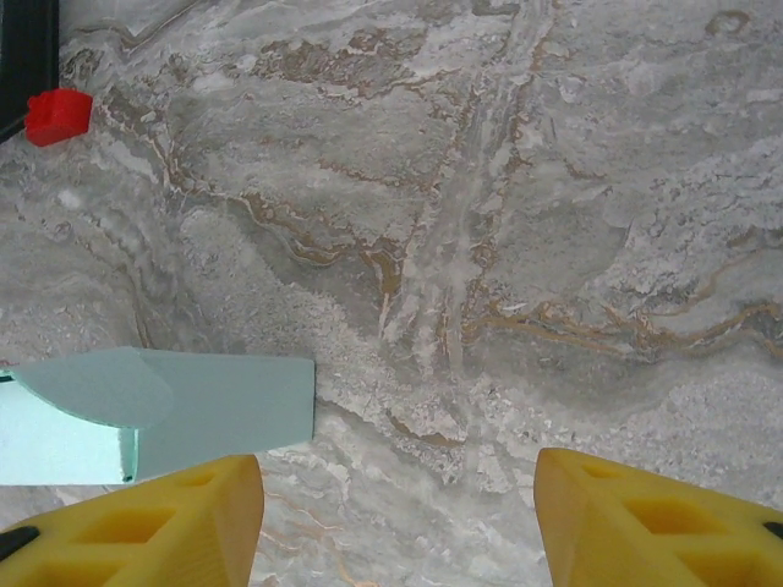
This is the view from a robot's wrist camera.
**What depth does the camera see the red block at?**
0.374 metres

